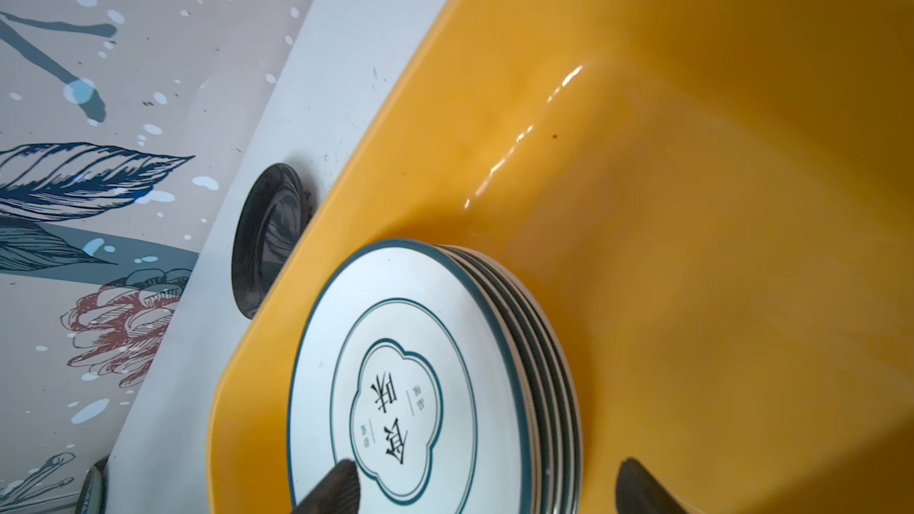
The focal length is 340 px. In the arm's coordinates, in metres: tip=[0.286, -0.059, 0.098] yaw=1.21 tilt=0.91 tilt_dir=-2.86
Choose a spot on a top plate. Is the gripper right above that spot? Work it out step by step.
Top plate: pixel (403, 402)
Going straight down, the gripper lands at: (549, 446)
Error right in the picture ≈ -0.084 m
Error up in the picture ≈ 0.009 m
Picture right, in the arm's axes = (cos(yaw), sin(yaw)) = (cos(1.21), sin(1.21)) = (0.353, 0.936)
Picture up, in the arm's axes = (-sin(yaw), cos(yaw)) = (-0.936, 0.353)
Move = error right * picture right + error up * picture up = -0.084 * (0.353, 0.936) + 0.009 * (-0.936, 0.353) = (-0.038, -0.075) m
Goal = tip + move = (0.286, -0.059) + (-0.038, -0.075) = (0.248, -0.134) m
Length of the move = sqrt((-0.038)^2 + (-0.075)^2) = 0.084 m
Lined up (within 0.02 m)? 0.084 >= 0.02, so no
